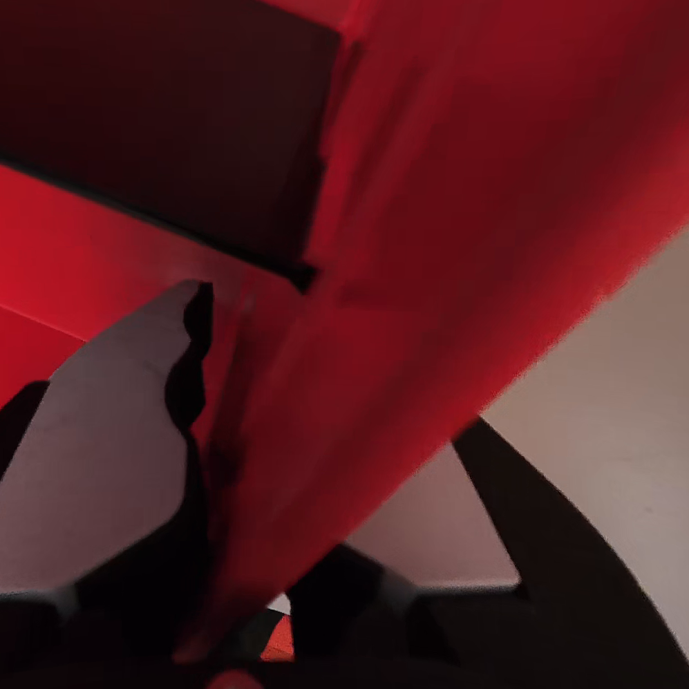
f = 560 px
> Please estimate how far the spot at 302,182 lies from the spot at 85,577. Measure in centimetres. No need to be exact. Format: JSON
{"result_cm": 6}
> What's the z-distance of the spot at 291,74 from the camera, in centimetres? No need to be exact. Format: JSON
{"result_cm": 10}
> What's the distance between the spot at 89,544 and the spot at 590,423, in centimetres? No need to be exact. Format: JSON
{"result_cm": 16}
> How do the spot at 239,365 and the spot at 220,274 compare, which is closer to the camera? Format: JSON
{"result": "spot at 239,365"}
> Could you work out the distance between the spot at 291,74 and the spot at 239,365, in centimetres? No need to be exact. Format: JSON
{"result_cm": 6}
> How much extra distance from the camera does the spot at 590,423 have compared with the spot at 89,544, in centimetres? No need to be exact. Format: JSON
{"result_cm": 13}
> the depth at the spot at 302,182, in centimetres? No need to be exact. Format: JSON
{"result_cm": 8}
> What's the depth of the spot at 85,577 in this frame, in centimetres? No need to be exact. Format: JSON
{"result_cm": 6}
